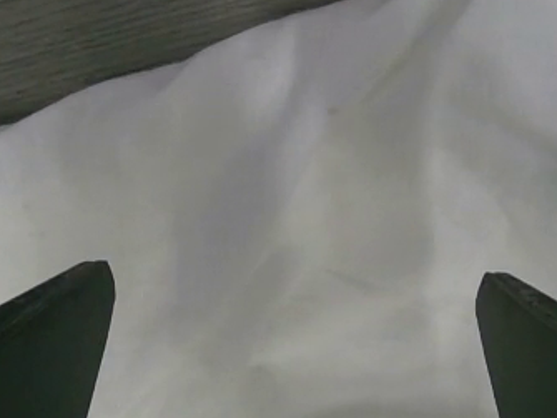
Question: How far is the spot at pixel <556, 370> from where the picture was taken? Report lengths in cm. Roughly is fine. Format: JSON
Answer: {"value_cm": 10}

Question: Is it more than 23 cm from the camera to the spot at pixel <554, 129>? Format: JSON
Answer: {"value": false}

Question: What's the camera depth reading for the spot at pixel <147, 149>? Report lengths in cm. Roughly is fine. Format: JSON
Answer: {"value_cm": 19}

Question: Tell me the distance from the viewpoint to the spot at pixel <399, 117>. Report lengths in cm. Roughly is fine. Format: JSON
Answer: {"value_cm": 19}

